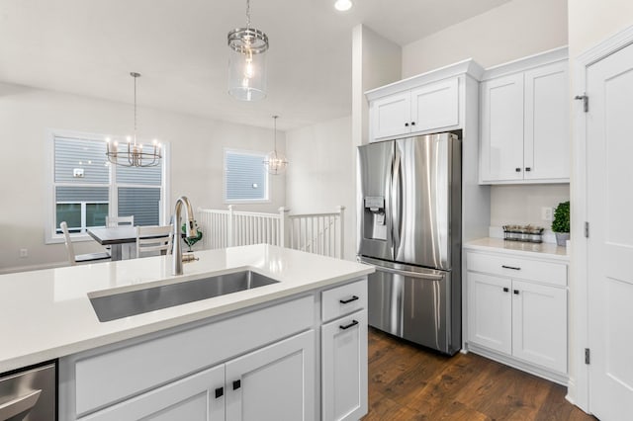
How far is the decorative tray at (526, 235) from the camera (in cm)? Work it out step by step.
Edges: (502, 231), (542, 234)
Real span ≈ 33.5 cm
Apparent span = √((542 − 502)² + (234 − 231)²) = 40 px
Focal length ≈ 320 px
Distance from the camera = focal length × real span ÷ apparent span = 320 × 33.5 ÷ 40 = 268.0 cm
